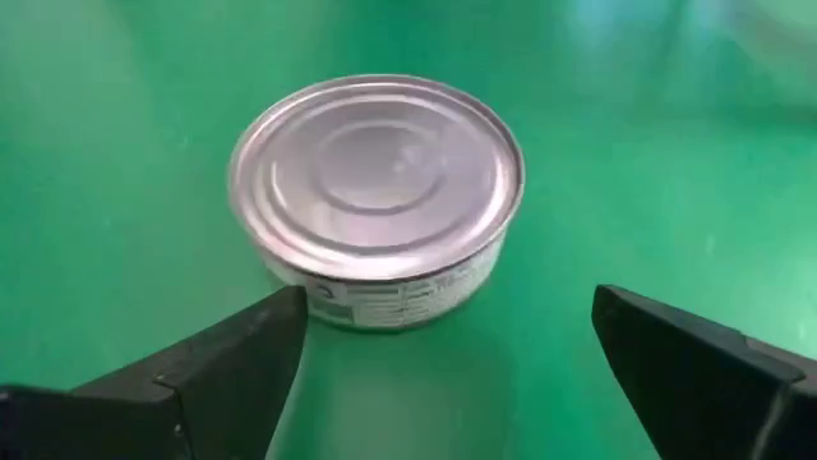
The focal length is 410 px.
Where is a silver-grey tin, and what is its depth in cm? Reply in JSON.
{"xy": [378, 170], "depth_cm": 11.5}
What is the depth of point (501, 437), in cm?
10.9
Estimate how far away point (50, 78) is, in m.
0.206
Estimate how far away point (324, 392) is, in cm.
11.5
